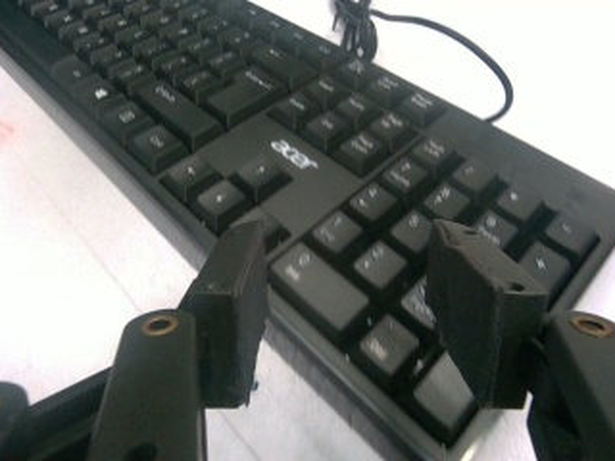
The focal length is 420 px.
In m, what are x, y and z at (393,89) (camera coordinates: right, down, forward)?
(0.039, -0.065, 0.192)

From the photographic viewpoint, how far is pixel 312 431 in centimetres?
12.4

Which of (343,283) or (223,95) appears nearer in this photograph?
(343,283)

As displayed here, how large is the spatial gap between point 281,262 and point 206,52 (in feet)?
0.432

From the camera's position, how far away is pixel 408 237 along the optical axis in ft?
0.468

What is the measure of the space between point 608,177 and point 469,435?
0.150 metres

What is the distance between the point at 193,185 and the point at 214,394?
100 mm

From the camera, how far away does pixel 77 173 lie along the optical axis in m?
0.189

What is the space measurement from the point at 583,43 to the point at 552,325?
0.285 metres

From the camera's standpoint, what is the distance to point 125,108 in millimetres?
187

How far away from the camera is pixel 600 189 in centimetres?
16.1

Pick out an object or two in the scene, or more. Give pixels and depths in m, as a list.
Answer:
- keyboard (308, 162): 0.170 m

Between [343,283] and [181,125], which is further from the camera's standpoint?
[181,125]

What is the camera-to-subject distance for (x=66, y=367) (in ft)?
0.442

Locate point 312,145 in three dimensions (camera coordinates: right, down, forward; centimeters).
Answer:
(0.2, -3.6, 17.7)

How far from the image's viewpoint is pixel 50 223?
17.1 cm

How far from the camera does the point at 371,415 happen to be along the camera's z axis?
0.382 ft

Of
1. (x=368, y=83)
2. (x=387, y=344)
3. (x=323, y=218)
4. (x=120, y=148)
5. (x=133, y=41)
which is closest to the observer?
(x=387, y=344)
